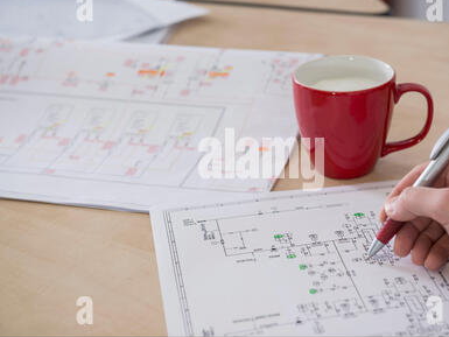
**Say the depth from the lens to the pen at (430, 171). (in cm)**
66.3 centimetres

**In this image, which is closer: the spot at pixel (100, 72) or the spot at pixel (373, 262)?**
the spot at pixel (373, 262)

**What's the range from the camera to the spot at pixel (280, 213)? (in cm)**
71.5 centimetres

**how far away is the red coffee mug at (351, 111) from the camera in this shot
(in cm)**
71.8 centimetres

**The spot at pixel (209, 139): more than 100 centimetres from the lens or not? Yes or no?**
no

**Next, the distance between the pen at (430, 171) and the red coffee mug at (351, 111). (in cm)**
9.2 centimetres

